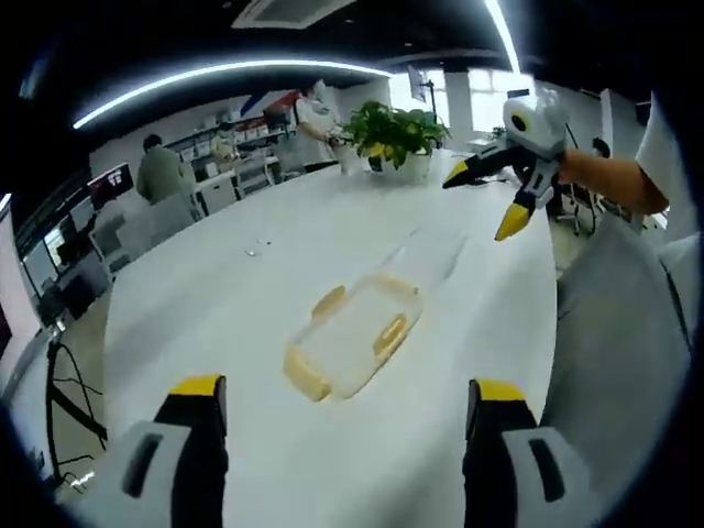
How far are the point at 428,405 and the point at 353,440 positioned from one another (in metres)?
0.080

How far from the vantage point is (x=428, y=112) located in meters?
0.640

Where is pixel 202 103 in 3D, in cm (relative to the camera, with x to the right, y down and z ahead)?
(-361.9, -420.5, 373.2)

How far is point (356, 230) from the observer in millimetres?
523

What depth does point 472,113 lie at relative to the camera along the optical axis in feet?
12.399

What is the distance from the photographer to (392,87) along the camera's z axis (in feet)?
15.510

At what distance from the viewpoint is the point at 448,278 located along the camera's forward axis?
34.4 cm

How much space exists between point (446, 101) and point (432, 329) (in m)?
5.951

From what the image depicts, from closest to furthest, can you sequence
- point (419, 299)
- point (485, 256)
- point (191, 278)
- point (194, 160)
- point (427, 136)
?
1. point (419, 299)
2. point (485, 256)
3. point (191, 278)
4. point (427, 136)
5. point (194, 160)

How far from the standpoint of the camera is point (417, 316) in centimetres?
29.3

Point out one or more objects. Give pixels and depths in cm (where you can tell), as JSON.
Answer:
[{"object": "white table", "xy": [220, 297], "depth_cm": 38.6}, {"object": "clear plastic food container", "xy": [352, 336]}]

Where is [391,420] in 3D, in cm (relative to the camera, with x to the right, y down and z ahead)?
(4.1, 14.2, 18.7)

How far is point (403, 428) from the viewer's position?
17.8 centimetres

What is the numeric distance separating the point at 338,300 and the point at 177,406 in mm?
265

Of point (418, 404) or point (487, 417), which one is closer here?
point (487, 417)

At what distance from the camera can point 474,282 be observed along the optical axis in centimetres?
32.7

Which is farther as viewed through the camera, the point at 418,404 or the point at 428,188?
the point at 428,188

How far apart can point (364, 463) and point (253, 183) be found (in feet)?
11.038
